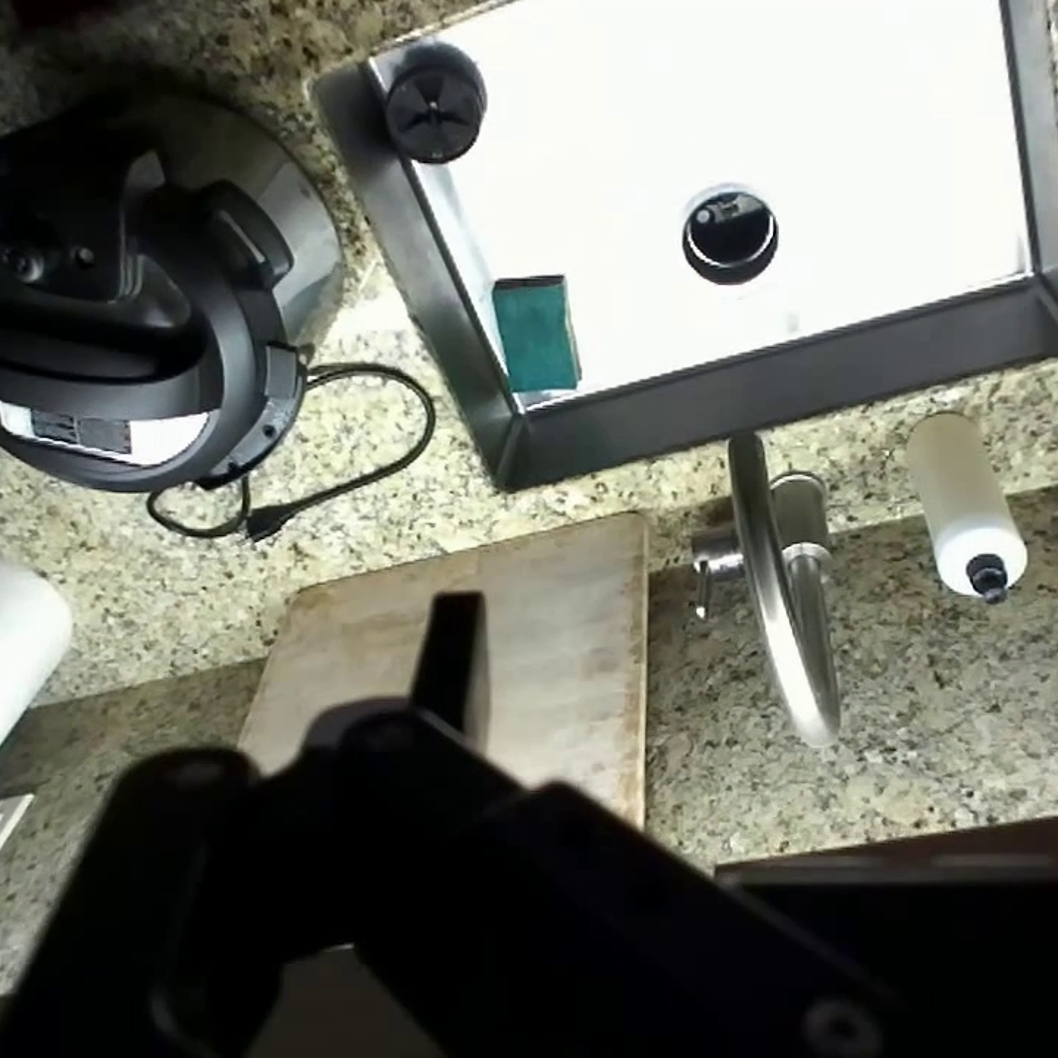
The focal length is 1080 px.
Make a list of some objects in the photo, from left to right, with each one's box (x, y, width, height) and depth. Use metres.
- wooden cutting board: [240, 513, 408, 313]; 0.942 m
- black sink stopper: [384, 44, 102, 121]; 0.941 m
- green sponge: [492, 276, 88, 116]; 1.078 m
- silver faucet: [692, 433, 149, 313]; 0.646 m
- white paper towel roll: [907, 413, 122, 189]; 0.785 m

